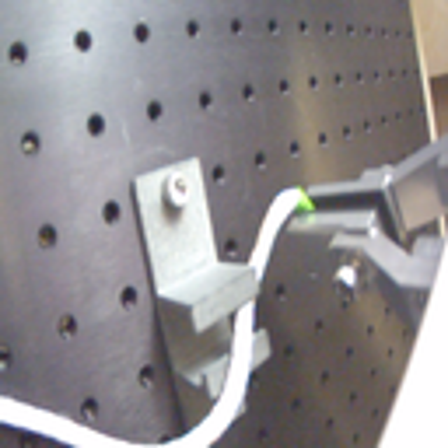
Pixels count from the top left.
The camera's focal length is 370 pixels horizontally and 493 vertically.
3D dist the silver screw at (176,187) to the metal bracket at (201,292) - 33 millimetres
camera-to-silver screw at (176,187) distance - 138 millimetres
